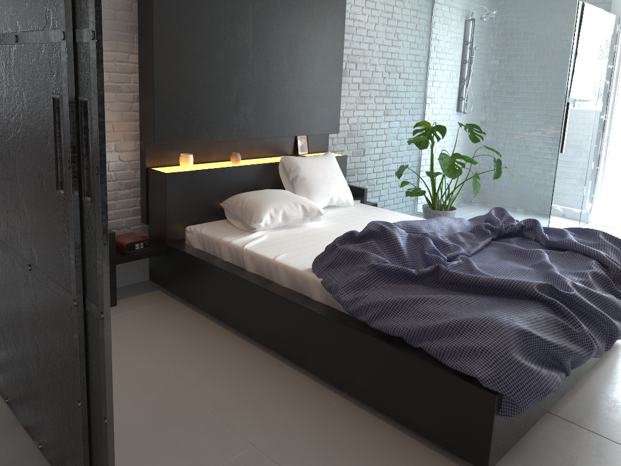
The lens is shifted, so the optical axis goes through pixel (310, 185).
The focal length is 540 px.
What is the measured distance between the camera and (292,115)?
158 inches

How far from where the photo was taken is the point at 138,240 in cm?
318

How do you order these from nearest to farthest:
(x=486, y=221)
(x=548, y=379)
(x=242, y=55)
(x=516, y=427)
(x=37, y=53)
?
(x=37, y=53), (x=548, y=379), (x=516, y=427), (x=486, y=221), (x=242, y=55)

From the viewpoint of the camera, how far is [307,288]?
2581mm

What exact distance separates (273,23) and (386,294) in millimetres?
2225

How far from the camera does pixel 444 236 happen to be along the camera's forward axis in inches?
117

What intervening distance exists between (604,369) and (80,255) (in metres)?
2.53

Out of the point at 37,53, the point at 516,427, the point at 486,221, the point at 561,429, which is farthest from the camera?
the point at 486,221

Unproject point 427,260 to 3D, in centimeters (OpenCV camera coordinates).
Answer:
(56, 35, 254)

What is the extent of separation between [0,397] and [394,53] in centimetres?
412

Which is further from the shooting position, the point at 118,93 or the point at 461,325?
the point at 118,93

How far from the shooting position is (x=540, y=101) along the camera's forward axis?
187 inches

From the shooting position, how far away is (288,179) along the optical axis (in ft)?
12.6

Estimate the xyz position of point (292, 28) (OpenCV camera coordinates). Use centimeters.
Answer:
(-13, -113, 386)

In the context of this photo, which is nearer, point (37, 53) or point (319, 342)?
point (37, 53)

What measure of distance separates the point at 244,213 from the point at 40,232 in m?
1.66

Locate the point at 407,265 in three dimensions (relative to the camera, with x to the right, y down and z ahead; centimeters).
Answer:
(46, 38, 254)

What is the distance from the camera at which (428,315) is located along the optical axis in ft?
6.93

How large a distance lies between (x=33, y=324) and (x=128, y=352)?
884 millimetres

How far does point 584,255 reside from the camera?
256 centimetres

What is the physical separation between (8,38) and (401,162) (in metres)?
4.22

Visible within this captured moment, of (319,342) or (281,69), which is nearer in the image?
(319,342)

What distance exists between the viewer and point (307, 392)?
7.78 feet
